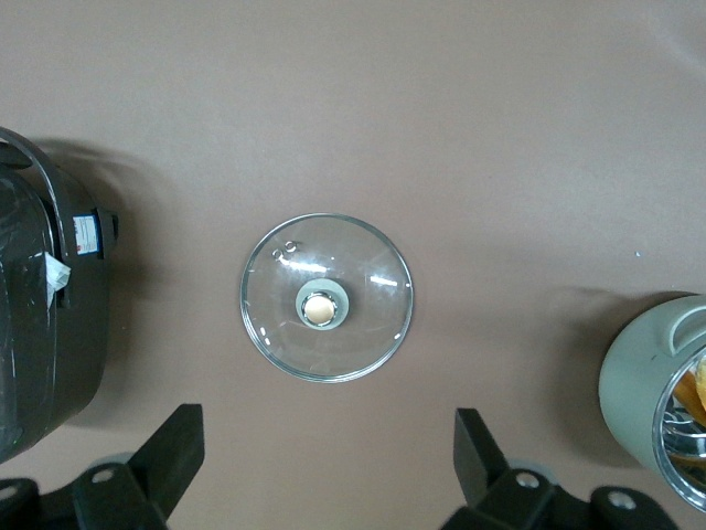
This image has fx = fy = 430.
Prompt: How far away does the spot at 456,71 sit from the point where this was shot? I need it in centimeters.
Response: 54.7 cm

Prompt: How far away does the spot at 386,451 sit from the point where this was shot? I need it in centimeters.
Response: 63.0 cm

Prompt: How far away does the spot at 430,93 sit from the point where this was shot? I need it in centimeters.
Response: 55.2 cm

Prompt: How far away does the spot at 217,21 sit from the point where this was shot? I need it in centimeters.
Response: 54.9 cm

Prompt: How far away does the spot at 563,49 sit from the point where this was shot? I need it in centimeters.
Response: 53.8 cm

